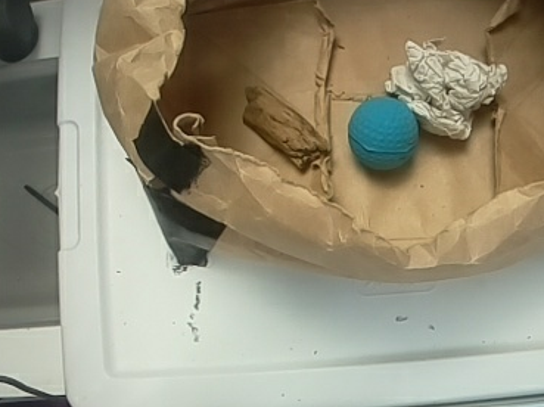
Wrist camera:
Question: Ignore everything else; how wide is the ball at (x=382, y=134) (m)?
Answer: It measures about 0.039 m.

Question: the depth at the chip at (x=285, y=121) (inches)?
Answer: The depth is 11.0 in.

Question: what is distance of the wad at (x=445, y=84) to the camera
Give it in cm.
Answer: About 27.1 cm from the camera.

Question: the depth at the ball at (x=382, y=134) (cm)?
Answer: About 26.6 cm.

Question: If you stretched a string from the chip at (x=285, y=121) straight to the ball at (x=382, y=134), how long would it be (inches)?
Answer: 2.3 in

